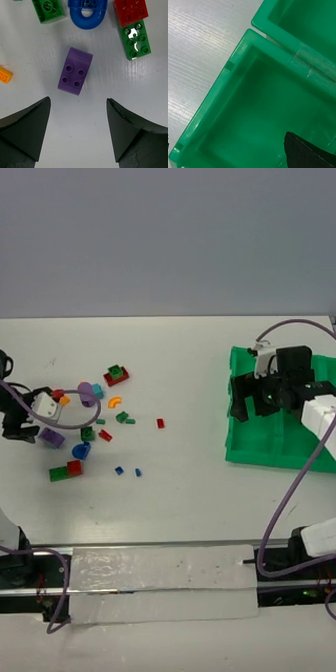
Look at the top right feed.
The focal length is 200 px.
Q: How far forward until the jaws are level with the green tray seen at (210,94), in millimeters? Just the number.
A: 45
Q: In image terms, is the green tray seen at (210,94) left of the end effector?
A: Yes
